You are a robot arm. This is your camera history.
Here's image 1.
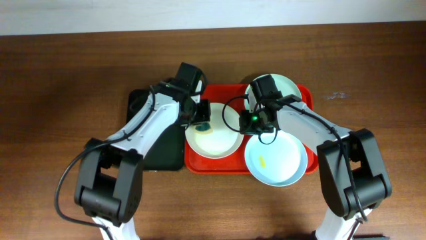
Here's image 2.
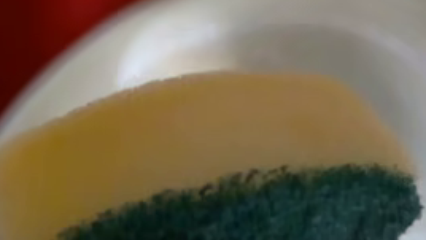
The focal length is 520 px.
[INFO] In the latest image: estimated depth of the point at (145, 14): 13.1 cm
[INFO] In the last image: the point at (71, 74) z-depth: 12.9 cm
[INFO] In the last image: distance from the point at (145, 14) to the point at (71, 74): 2.4 cm
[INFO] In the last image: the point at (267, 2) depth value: 13.8 cm
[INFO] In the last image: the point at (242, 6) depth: 13.7 cm
